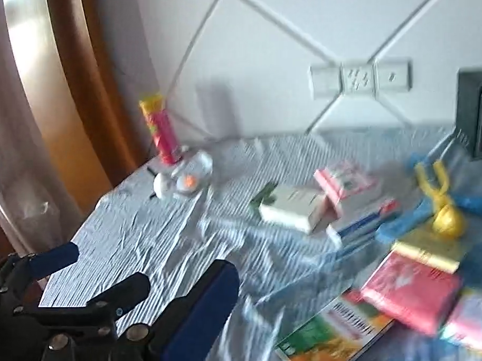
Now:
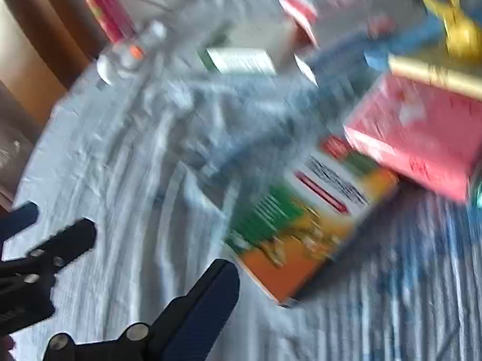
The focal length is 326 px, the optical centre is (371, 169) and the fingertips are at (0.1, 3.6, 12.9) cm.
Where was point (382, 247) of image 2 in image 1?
[380, 359]
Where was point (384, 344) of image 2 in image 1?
out of view
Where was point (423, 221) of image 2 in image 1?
[407, 345]
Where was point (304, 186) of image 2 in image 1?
[333, 320]
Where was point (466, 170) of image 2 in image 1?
[435, 317]
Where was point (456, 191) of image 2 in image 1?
[428, 329]
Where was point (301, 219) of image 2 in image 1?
[330, 340]
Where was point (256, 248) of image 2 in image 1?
[299, 354]
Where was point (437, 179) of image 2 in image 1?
[417, 321]
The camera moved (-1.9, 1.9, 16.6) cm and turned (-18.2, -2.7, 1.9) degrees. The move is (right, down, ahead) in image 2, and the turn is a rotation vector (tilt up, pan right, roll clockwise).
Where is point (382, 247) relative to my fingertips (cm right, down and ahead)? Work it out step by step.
Same point in image 1: (380, 359)
Lens distortion: too large to triangulate
Estimated depth: about 26.1 cm
Right of the camera = (x - centre x) * depth / focal length = (382 - 371) * 26.1 / 326 = 0.9 cm
Down from the camera = (y - centre y) * depth / focal length = (247 - 169) * 26.1 / 326 = 6.2 cm
From the fingertips = (right, down, depth) - fingertips = (0.9, 6.2, 26.1) - (0.1, 3.6, 12.9) = (0.8, 2.6, 13.2) cm
Between the fingers? no
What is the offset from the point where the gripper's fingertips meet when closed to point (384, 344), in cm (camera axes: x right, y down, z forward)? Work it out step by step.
Same point in image 1: out of view, so can't triangulate
Estimated depth: about 21.8 cm
Right of the camera: about 1.0 cm
Down from the camera: about 13.0 cm
From the fingertips = (right, down, depth) - fingertips = (1.0, 13.0, 21.8) - (0.1, 3.6, 12.9) = (0.9, 9.4, 8.9) cm
Between the fingers? no
